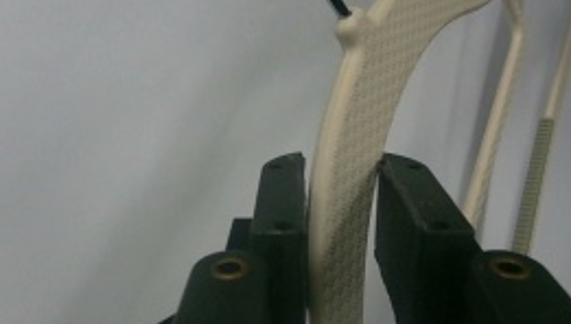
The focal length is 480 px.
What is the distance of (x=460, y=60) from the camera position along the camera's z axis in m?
0.26

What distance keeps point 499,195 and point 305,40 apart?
12.5 centimetres

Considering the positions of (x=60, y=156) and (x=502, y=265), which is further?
(x=60, y=156)

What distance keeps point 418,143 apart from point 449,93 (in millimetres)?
40

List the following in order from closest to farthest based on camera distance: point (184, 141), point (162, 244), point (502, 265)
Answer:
1. point (502, 265)
2. point (162, 244)
3. point (184, 141)

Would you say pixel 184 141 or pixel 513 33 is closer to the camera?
pixel 184 141

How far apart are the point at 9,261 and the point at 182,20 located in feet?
0.46

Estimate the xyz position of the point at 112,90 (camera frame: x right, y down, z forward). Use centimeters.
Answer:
(-7.9, -3.3, 22.0)

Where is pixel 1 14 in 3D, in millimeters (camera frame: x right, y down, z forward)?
(-139, -72, 237)

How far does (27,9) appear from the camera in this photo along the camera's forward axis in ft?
0.79

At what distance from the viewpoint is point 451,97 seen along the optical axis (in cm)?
24.3

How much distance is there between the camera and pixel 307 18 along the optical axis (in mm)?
261

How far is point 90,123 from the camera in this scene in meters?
0.21

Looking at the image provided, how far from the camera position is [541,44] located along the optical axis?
274 mm

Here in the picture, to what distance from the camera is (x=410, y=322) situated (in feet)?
0.26

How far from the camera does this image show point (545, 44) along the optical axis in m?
0.28

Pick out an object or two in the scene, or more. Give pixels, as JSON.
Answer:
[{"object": "hanger", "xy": [348, 117]}]

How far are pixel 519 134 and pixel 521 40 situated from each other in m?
0.07
